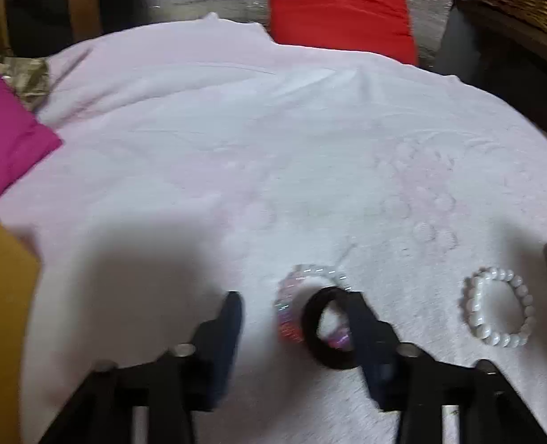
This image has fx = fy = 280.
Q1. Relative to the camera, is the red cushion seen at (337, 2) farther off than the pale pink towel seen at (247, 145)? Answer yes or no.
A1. yes

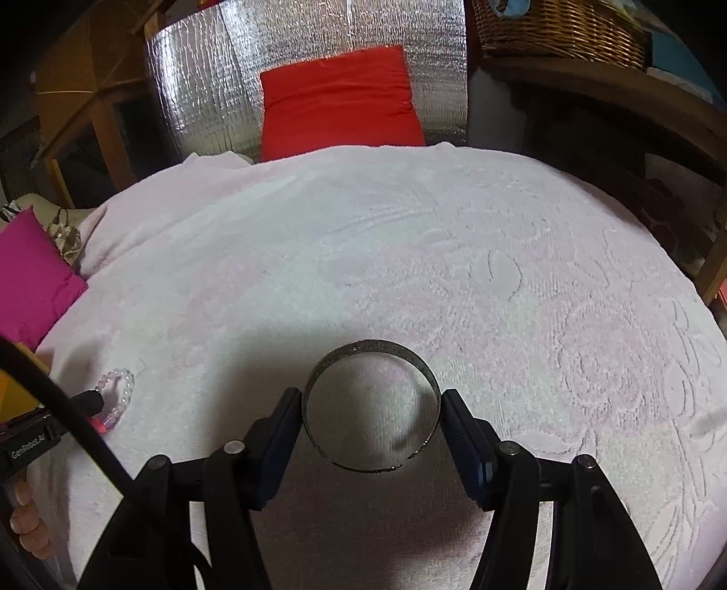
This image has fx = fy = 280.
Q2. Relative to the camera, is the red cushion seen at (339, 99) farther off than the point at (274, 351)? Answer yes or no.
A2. yes

